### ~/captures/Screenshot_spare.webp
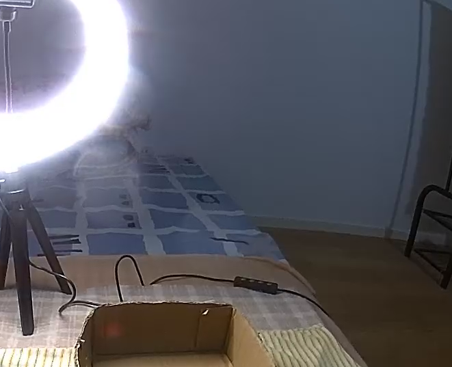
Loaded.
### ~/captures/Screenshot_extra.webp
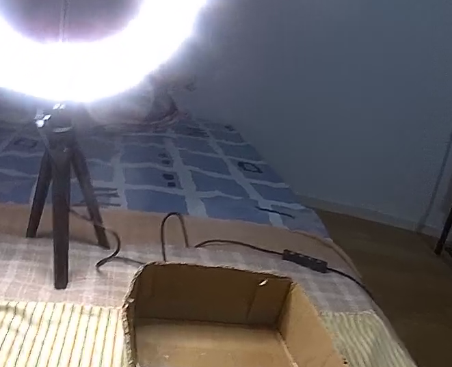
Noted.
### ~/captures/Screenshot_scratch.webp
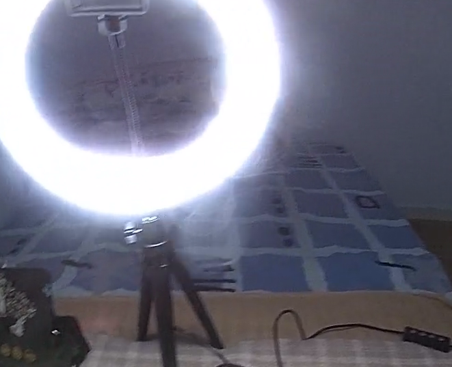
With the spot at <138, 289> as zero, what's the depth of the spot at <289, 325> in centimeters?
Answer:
-12 cm.
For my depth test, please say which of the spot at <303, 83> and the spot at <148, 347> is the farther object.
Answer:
The spot at <303, 83>.
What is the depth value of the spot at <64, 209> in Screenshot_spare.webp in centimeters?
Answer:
95 cm.
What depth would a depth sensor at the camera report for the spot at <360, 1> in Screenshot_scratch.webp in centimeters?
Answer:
149 cm.
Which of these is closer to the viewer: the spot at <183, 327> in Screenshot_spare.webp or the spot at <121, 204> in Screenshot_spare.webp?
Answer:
The spot at <183, 327> in Screenshot_spare.webp.
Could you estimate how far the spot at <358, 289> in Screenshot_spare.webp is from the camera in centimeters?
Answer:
152 cm.
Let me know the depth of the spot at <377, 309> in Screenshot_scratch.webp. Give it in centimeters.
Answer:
57 cm.
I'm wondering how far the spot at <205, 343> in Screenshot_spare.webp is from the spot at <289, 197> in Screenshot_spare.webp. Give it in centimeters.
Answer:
161 cm.
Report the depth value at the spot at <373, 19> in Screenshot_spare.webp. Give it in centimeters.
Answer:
189 cm.
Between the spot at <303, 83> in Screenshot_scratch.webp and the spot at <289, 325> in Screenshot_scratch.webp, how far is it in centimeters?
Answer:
123 cm.
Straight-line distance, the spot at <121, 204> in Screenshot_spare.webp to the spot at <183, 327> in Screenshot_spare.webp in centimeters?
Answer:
64 cm.
